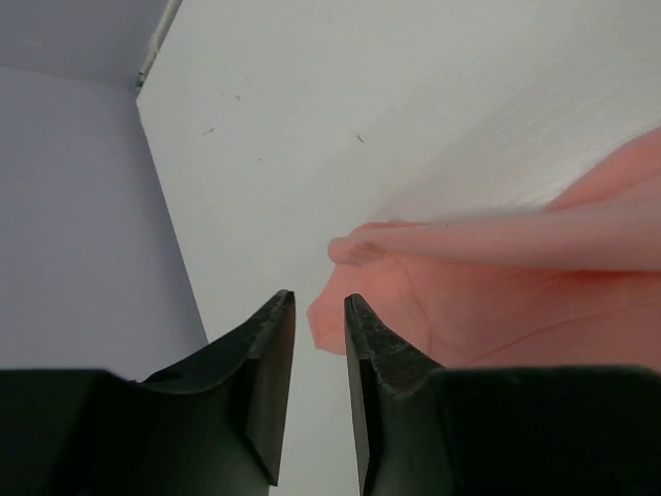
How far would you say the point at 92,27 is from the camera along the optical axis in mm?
432

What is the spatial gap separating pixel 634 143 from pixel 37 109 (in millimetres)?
538

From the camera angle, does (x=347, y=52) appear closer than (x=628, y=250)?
No

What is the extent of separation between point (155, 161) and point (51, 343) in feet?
0.73

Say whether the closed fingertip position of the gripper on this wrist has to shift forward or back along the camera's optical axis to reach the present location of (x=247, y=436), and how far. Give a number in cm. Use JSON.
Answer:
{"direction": "back", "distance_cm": 7.1}

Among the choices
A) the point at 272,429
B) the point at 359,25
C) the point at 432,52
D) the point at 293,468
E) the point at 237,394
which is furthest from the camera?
the point at 293,468

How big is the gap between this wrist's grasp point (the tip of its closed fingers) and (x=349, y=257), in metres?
0.12

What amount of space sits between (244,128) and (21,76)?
0.30m

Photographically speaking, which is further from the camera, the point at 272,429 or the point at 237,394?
the point at 272,429

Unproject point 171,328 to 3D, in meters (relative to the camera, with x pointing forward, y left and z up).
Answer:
(0.447, 0.179, -0.082)

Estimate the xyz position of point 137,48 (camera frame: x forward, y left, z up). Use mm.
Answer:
(480, 235, 247)

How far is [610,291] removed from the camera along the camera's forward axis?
0.531 ft

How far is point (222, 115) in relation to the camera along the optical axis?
0.36 metres

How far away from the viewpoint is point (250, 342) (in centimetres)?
9.5

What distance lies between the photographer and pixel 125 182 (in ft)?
1.55

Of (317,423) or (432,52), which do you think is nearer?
(432,52)

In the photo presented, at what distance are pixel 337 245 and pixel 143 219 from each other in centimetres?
30.0

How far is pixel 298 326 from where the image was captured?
31.9cm

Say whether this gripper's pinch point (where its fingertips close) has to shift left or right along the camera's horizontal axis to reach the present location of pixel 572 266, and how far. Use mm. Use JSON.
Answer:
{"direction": "right", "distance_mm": 107}

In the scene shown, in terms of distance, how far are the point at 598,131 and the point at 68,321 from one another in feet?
1.45

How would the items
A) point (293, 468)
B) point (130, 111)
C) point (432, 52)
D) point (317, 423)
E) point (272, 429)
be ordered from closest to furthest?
point (272, 429)
point (432, 52)
point (317, 423)
point (293, 468)
point (130, 111)

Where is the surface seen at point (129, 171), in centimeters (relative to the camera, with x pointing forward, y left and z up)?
(48.3, 24.5, 10.0)

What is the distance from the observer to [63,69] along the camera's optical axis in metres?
0.47

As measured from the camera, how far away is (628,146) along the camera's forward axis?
0.521 ft

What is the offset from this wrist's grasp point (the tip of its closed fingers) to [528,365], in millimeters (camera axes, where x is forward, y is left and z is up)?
(37, -97, -36)

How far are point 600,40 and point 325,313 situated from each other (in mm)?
216

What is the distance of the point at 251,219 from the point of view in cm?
35.0
